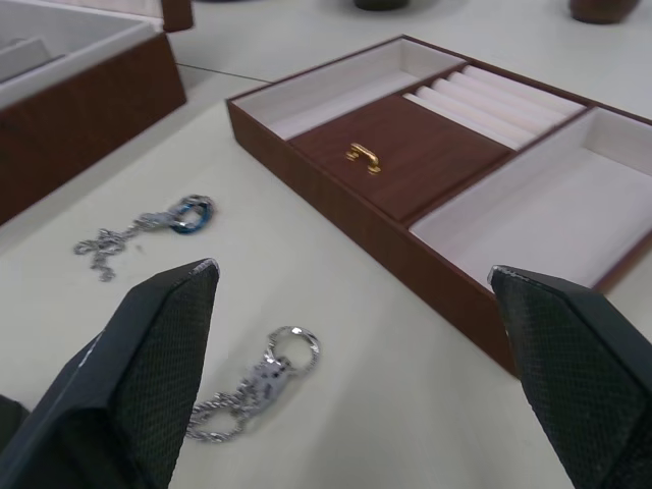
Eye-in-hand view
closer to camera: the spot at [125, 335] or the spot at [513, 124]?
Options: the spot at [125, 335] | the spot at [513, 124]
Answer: the spot at [125, 335]
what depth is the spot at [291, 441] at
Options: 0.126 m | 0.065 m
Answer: 0.126 m
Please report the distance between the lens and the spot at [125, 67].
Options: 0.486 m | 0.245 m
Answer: 0.245 m
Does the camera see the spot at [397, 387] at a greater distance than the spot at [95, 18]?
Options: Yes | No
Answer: No
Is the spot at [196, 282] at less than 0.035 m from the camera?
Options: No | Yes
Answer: No
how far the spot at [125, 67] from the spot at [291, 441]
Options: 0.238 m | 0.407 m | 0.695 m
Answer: 0.238 m
